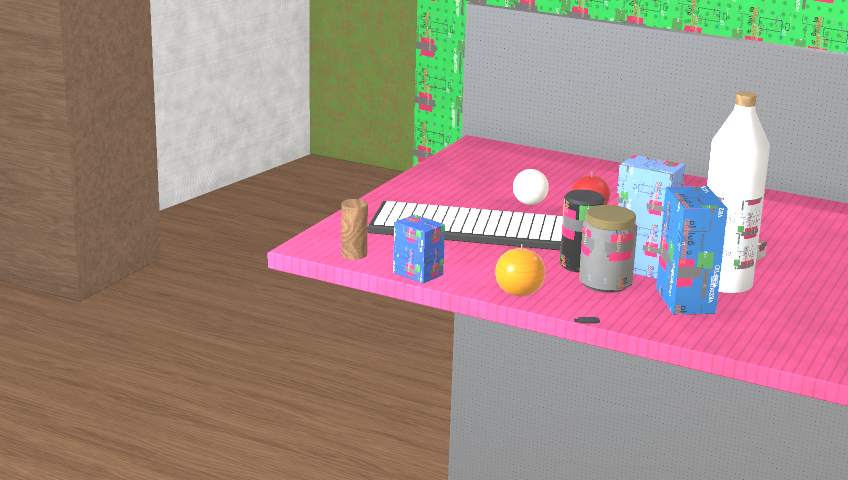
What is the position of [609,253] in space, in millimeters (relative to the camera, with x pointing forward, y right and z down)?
(2184, 286, 21)

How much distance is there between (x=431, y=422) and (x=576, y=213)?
1.45 metres

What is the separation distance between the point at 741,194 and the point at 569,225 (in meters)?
0.28

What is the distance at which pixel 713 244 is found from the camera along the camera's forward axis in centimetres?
210.7

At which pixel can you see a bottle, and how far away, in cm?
(740, 189), 216.3 cm

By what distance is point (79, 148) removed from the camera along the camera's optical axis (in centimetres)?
407.0

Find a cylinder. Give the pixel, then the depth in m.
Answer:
(354, 229), 2.292 m

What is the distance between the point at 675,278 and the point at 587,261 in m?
0.15

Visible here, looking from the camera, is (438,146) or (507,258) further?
(438,146)

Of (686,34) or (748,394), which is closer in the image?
(686,34)

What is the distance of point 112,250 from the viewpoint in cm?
430.0

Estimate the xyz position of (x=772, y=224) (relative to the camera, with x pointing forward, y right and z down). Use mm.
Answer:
(2515, 619, -28)

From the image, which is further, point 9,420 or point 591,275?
point 9,420

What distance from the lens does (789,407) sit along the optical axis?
2.81m

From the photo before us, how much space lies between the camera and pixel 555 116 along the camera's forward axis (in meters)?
2.85

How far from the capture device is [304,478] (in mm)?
3325

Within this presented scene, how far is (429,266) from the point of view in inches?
87.67

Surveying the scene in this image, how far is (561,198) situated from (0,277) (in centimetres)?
232.2

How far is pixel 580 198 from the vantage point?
2.25m
